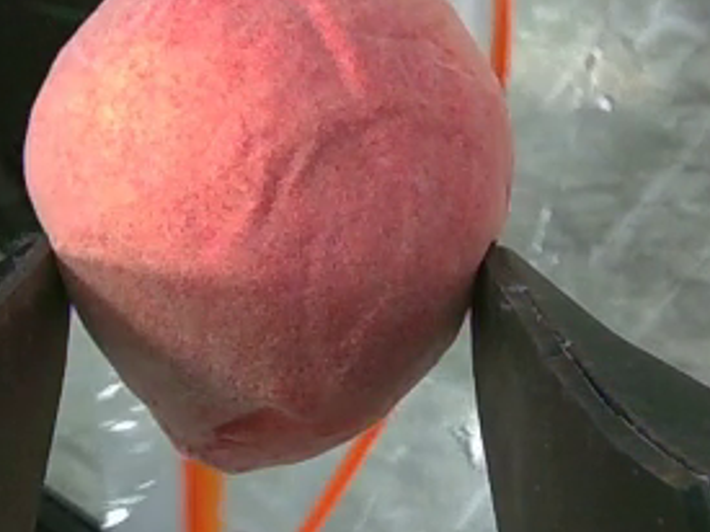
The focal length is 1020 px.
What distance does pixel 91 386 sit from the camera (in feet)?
1.684

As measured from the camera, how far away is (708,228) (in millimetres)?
364

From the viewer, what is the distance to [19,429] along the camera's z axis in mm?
125

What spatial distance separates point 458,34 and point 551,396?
0.201 feet

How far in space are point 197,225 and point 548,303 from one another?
0.143ft

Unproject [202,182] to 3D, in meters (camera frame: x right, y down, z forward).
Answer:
(-0.019, -0.011, 0.126)

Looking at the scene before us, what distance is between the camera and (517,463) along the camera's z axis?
0.119m

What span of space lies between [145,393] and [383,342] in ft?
0.115

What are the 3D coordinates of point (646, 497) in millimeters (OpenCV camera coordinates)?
(20, 16, 75)

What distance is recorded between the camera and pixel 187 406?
0.462ft

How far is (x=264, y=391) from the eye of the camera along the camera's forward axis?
136mm

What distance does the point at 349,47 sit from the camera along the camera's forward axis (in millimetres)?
129

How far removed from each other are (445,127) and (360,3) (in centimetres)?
2.0

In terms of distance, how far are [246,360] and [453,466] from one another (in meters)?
0.292

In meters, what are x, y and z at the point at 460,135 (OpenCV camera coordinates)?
(0.014, -0.018, 0.137)

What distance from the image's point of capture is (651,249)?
37.4 centimetres

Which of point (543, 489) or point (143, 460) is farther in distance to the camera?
point (143, 460)

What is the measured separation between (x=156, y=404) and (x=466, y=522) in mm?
285

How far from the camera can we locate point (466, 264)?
140mm
